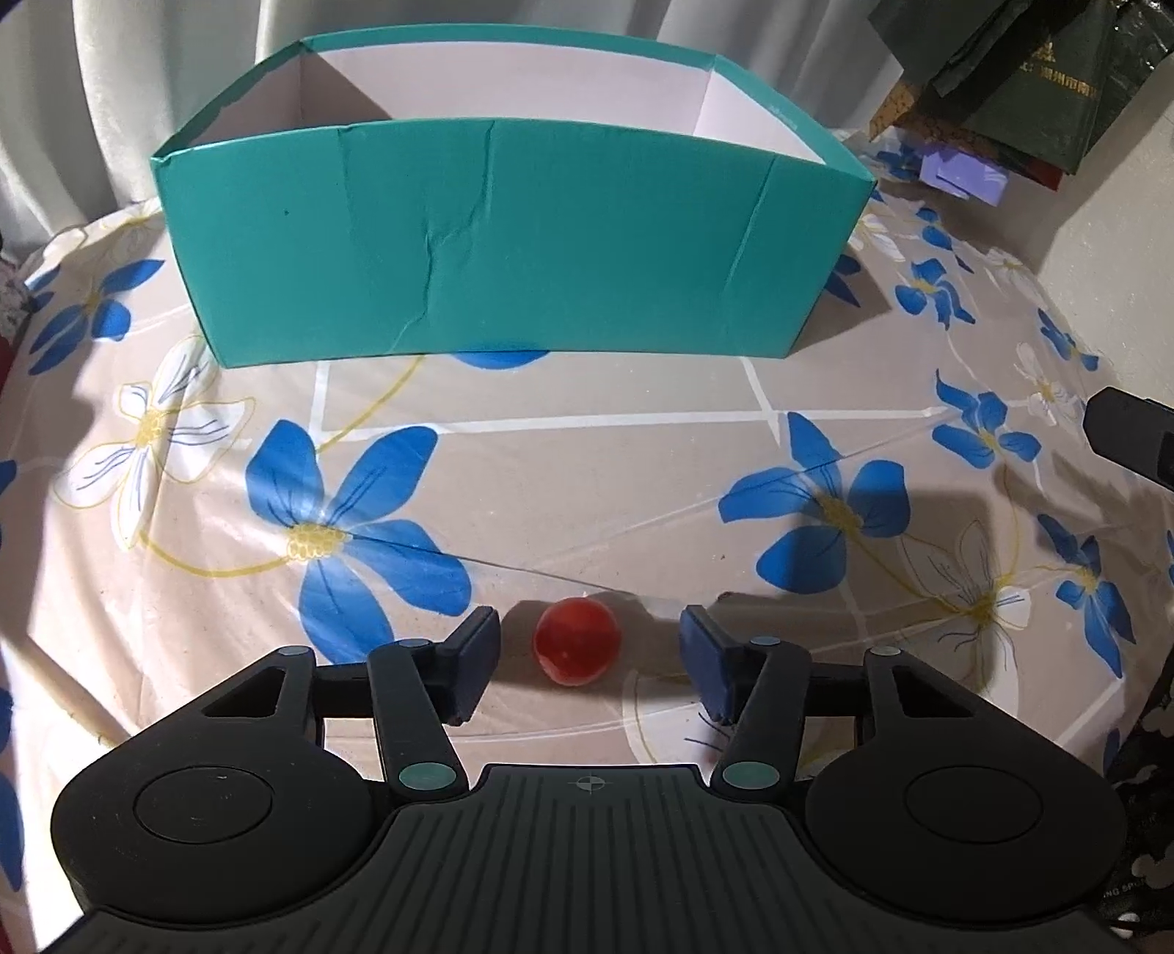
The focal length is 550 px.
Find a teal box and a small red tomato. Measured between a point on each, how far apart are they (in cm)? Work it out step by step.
Teal box: pixel (397, 190), depth ≈ 16.0 cm
Small red tomato: pixel (577, 634), depth ≈ 15.8 cm
Difference across the image ≈ 15.7 cm
Depth difference = 16.0 − 15.8 = 0.2 cm
Straight-line distance = √(difference across the image² + depth difference²) = √(15.7² + 0.2²) = 15.7 cm
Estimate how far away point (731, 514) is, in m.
0.211
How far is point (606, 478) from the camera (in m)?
0.211
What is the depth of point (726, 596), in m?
0.192
